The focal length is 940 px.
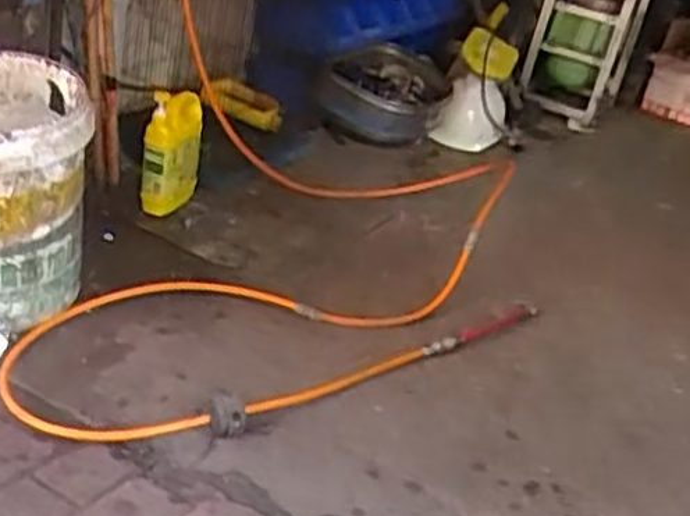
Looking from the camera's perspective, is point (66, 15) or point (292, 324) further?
point (66, 15)

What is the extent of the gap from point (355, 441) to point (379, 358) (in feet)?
0.684

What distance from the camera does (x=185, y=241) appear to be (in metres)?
1.801

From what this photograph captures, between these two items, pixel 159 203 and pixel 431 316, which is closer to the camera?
pixel 431 316

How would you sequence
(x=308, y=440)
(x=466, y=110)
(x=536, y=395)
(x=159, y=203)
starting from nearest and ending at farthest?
(x=308, y=440) → (x=536, y=395) → (x=159, y=203) → (x=466, y=110)

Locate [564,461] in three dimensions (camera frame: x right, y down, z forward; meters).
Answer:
(0.323, 0.300, 1.400)

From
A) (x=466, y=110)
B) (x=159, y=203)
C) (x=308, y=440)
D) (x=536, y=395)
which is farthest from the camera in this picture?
(x=466, y=110)

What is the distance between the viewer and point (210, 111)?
82.15 inches

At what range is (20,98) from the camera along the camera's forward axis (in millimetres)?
1518

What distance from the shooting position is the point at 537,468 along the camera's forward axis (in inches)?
53.27

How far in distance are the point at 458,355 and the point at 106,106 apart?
89.8 cm

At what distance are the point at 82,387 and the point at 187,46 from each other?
1.041 meters

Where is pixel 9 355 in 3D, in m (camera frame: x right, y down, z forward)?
(-0.511, 0.148, 1.398)

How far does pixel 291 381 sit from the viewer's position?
1505 millimetres

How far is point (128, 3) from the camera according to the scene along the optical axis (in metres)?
2.274

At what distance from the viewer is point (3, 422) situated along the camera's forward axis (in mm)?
1277

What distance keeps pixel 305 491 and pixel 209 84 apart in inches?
40.04

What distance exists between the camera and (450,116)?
2.207 metres

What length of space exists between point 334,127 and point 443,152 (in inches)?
11.97

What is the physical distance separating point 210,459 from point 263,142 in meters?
1.054

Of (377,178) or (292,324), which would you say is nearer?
(292,324)

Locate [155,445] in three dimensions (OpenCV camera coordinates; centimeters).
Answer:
(-26.4, 26.1, 128.5)

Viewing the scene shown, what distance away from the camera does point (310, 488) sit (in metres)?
1.260
